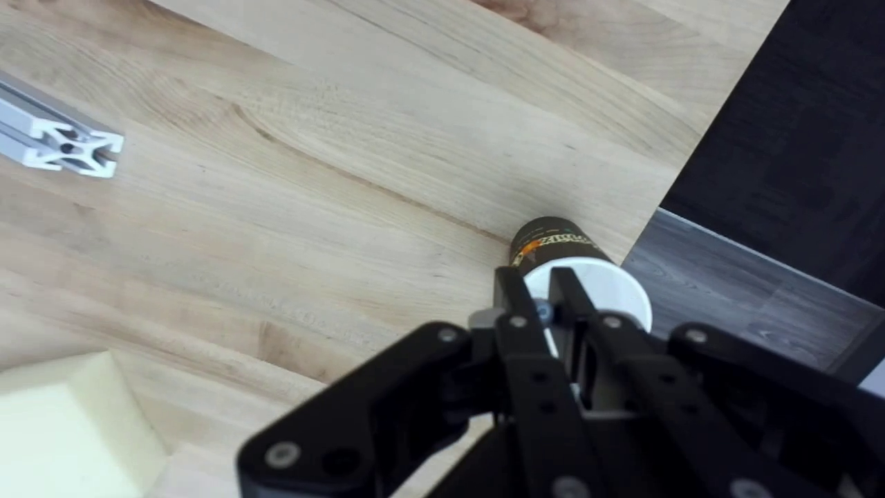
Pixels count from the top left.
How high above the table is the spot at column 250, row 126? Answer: 0 mm
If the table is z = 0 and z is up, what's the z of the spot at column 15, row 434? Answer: 52 mm
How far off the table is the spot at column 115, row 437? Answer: 36 mm
